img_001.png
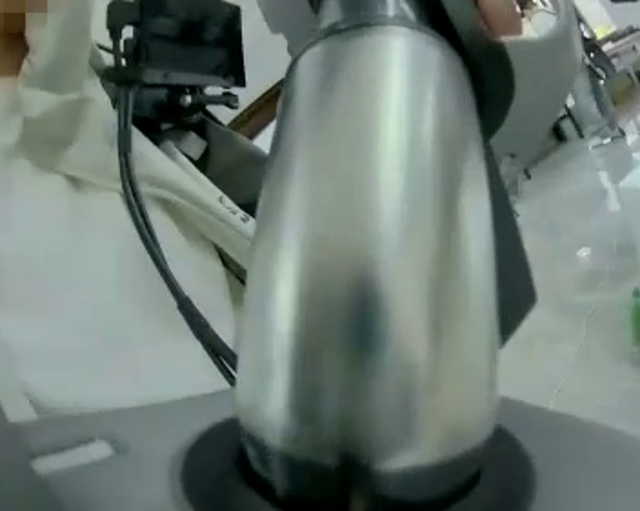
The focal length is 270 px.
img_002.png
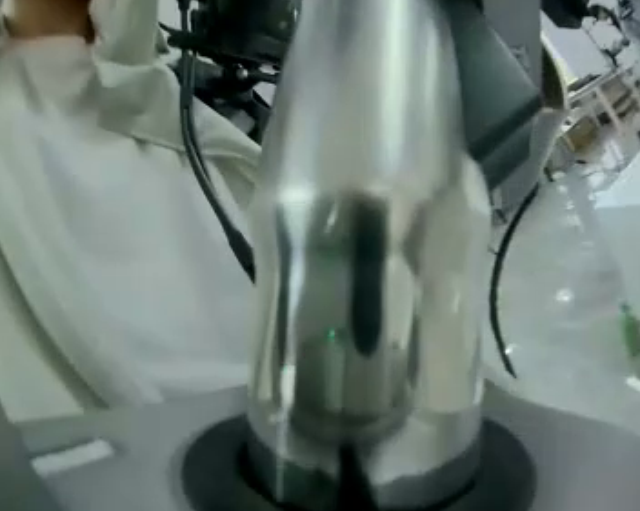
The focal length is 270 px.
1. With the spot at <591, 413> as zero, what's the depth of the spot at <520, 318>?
28.2 inches
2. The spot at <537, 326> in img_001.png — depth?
40.8 inches
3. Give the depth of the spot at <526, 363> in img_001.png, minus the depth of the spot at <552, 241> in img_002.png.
-27.8 inches
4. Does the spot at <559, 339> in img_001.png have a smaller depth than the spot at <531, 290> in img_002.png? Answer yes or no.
yes
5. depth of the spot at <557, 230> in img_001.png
56.1 inches
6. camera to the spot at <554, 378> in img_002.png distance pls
33.3 inches
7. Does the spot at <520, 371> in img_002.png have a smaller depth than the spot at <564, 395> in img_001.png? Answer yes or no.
no
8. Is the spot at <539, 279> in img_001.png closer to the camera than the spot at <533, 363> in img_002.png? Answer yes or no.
no
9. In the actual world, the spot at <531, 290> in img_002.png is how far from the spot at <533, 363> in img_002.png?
25.0 inches
